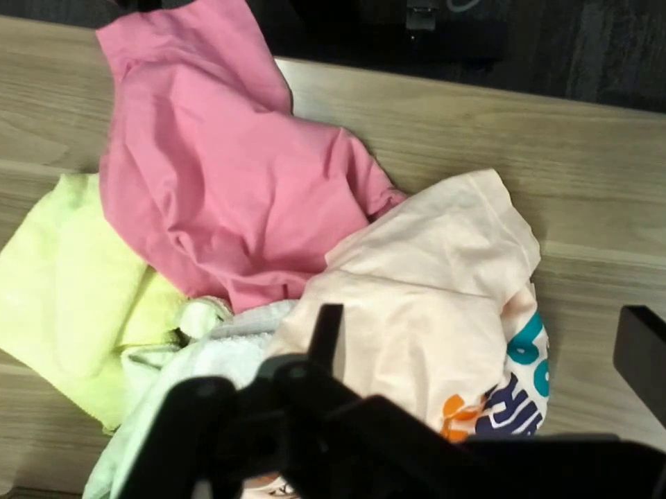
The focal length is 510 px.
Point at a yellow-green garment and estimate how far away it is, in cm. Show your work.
Pixel: (71, 302)
Opposite edges: (11, 238), (160, 343)
Size in pixels = sqrt((160 - 11)^2 + (343 - 238)^2) = 182 px
Physical size ≈ 14.2 cm
Distance from the camera = focal length * physical size / size in pixels = 510 * 14.2 / 182 = 39.8 cm
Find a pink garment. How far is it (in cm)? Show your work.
Pixel: (241, 184)
Opposite edges: (116, 231), (288, 90)
Size in pixels = sqrt((288 - 116)^2 + (231 - 90)^2) = 222 px
Physical size ≈ 15.9 cm
Distance from the camera = focal length * physical size / size in pixels = 510 * 15.9 / 222 = 36.5 cm
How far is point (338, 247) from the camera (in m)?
0.38
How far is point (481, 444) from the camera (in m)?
0.09
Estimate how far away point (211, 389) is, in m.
0.11
